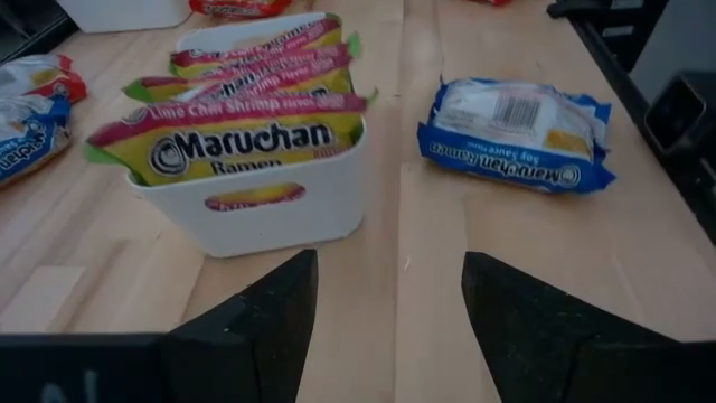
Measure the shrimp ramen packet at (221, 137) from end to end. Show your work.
Actual size: about 13.6 cm
Endpoints: (87, 151), (361, 124)
Apparent size = sqrt((361 - 87)^2 + (151 - 124)^2) = 275 px
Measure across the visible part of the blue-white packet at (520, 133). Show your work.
Actual size: about 7.7 cm
Endpoints: (509, 181), (533, 84)
Apparent size = sqrt((533 - 509)^2 + (181 - 84)^2) = 100 px
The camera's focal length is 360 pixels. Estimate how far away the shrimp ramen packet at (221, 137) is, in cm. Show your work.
Distance from the camera = focal length * actual size / apparent size = 360 * 13.6 / 275 = 17.8 cm
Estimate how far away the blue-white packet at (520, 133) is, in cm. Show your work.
Distance from the camera = focal length * actual size / apparent size = 360 * 7.7 / 100 = 27.7 cm
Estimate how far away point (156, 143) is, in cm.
17.9
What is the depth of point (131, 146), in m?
0.178
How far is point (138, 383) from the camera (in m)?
0.035
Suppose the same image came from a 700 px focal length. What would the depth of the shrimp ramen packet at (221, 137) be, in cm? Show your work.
Distance from the camera = focal length * actual size / apparent size = 700 * 13.6 / 275 = 34.6 cm
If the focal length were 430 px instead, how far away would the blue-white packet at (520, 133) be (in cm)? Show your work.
Distance from the camera = focal length * actual size / apparent size = 430 * 7.7 / 100 = 33.1 cm
